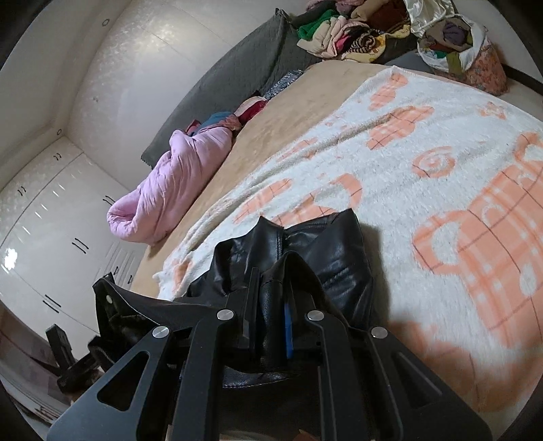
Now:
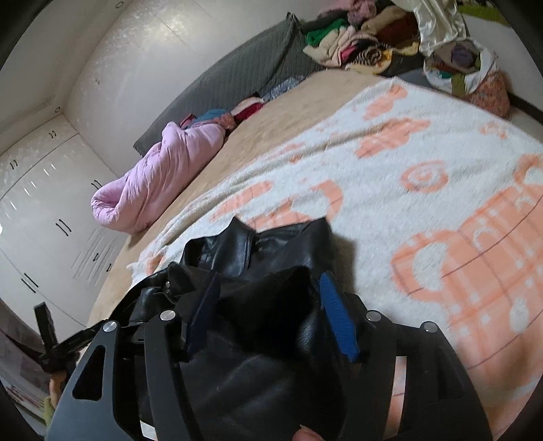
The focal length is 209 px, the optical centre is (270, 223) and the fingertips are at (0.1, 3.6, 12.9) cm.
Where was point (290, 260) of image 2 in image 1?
[324, 251]
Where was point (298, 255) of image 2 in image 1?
[331, 246]
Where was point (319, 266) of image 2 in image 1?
[350, 252]
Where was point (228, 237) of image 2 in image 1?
[259, 236]
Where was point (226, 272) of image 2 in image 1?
[261, 269]
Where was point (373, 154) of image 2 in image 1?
[383, 144]
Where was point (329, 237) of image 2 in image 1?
[357, 226]
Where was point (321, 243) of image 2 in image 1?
[350, 232]
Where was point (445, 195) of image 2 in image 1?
[453, 178]
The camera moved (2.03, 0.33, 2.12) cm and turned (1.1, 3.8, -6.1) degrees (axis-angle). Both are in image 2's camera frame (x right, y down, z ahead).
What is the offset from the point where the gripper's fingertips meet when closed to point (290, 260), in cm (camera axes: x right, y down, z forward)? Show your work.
Match in image 1: (324, 251)
Lens distortion: too large to triangulate
Depth ≈ 19.5 cm
Right of the camera ≈ 1.9 cm
Down from the camera ≈ 3.6 cm
From the fingertips = (right, down, depth) - fingertips = (1.9, 3.6, 19.5) - (0.1, 3.6, 12.9) = (1.8, 0.0, 6.6) cm
If I closed now, would that point be between the fingertips? no
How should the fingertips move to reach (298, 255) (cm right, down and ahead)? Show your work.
Match in image 1: (331, 246)
Lens distortion: too large to triangulate
Depth ≈ 19.1 cm
Right of the camera ≈ 2.6 cm
Down from the camera ≈ 3.1 cm
From the fingertips = (right, down, depth) - fingertips = (2.6, 3.1, 19.1) - (0.1, 3.6, 12.9) = (2.5, -0.5, 6.2) cm
If I closed now, would that point be between the fingertips? no
